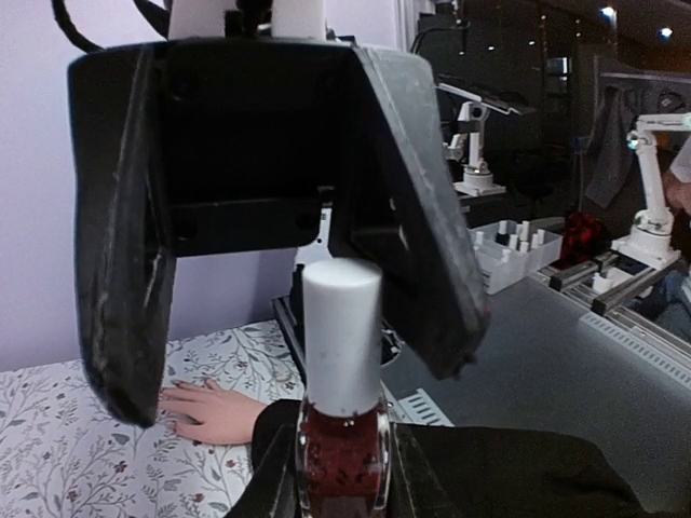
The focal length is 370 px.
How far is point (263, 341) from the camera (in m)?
0.576
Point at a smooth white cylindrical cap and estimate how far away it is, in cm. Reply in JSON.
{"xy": [341, 288], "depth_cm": 6.4}
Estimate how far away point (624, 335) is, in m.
0.479
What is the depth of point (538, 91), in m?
3.448
